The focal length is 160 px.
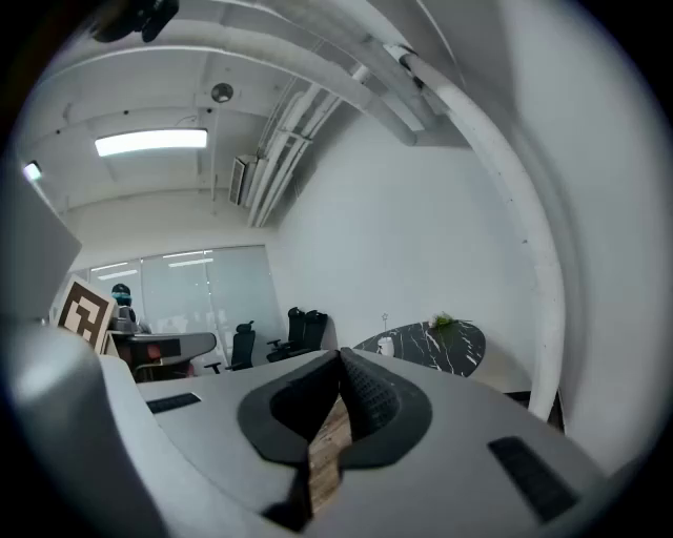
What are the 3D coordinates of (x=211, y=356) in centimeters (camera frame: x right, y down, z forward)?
(-205.5, 140.8, 198.1)

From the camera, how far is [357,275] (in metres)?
1.687

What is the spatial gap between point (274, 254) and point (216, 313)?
5.076 ft

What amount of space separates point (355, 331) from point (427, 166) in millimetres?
1776

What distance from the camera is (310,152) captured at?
2.055 meters

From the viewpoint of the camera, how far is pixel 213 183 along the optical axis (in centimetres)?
199.0

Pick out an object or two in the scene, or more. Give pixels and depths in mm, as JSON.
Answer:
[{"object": "cup", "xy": [387, 345], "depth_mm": 820}]

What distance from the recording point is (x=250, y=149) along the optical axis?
209.0 cm

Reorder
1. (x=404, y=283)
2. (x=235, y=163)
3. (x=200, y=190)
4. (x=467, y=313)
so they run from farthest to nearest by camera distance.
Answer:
1. (x=200, y=190)
2. (x=235, y=163)
3. (x=404, y=283)
4. (x=467, y=313)

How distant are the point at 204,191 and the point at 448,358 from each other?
13.853 feet

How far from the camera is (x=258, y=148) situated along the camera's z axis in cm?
180.7

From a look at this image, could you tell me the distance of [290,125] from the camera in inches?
51.82

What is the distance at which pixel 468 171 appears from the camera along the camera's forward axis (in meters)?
0.793

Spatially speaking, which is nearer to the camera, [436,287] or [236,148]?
[436,287]

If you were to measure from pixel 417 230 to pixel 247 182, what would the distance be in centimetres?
241.7

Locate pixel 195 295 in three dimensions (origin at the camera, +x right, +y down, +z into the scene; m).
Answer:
(-2.365, 0.427, 2.077)

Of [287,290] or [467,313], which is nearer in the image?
[467,313]

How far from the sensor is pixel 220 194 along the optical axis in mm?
2640
